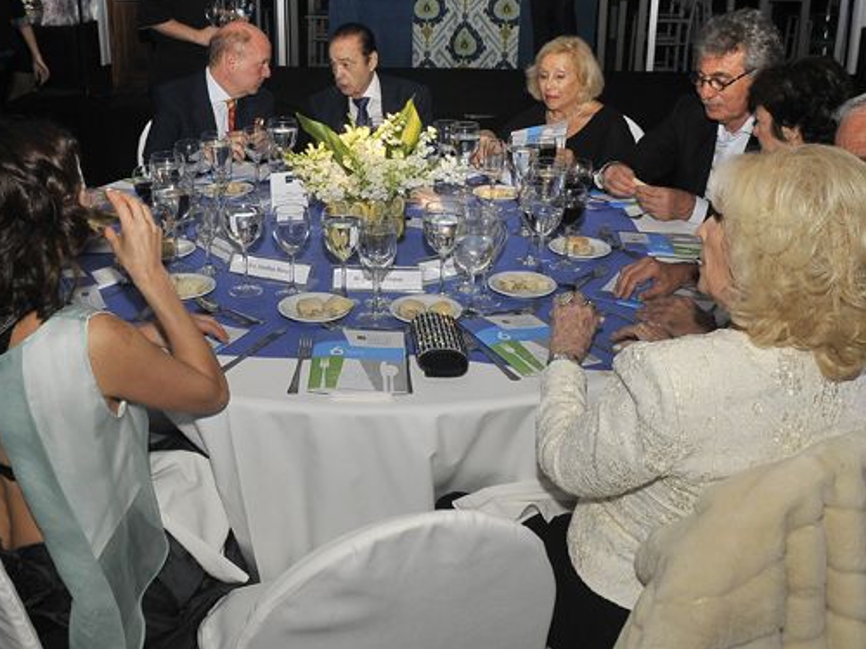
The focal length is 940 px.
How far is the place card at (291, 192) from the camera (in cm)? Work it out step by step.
Edges: (269, 190), (306, 191)
True size: about 11.5 cm
Apparent size = sqrt((306 - 269)^2 + (191 - 190)^2) = 37 px
Distance from the camera = focal length * true size / apparent size = 940 * 11.5 / 37 = 292.2 cm
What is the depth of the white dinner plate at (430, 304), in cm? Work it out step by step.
Edges: (388, 310), (460, 304)
True size: about 17.5 cm
Apparent size = sqrt((460 - 388)^2 + (310 - 304)^2) = 72 px
Distance from the camera = focal length * true size / apparent size = 940 * 17.5 / 72 = 228.5 cm
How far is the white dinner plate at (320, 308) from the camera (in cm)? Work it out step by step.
Edges: (277, 307), (354, 307)
True size: about 18.5 cm
Apparent size = 354 - 277 = 77 px
Distance from the camera = focal length * true size / apparent size = 940 * 18.5 / 77 = 225.8 cm
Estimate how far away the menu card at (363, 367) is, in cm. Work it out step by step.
Edges: (307, 366), (409, 367)
True size: about 22.1 cm
Apparent size = sqrt((409 - 307)^2 + (367 - 366)^2) = 102 px
Distance from the camera = focal length * true size / apparent size = 940 * 22.1 / 102 = 203.7 cm
